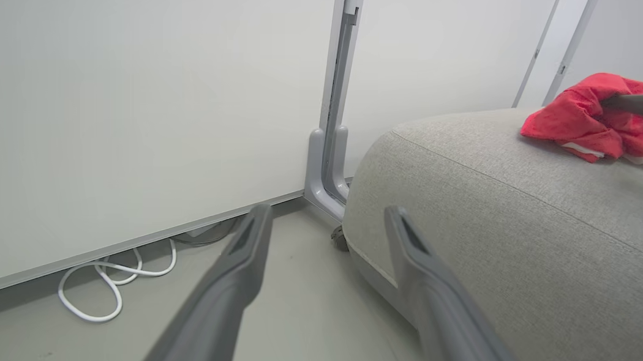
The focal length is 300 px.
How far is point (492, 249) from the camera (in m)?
0.342
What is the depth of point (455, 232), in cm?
37.3
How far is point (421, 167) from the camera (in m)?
0.414
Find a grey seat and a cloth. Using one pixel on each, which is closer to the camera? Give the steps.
Grey seat: at (582, 245), depth ≈ 28.5 cm
Cloth: at (598, 133), depth ≈ 35.2 cm
Depths: 28.5 < 35.2
Answer: grey seat
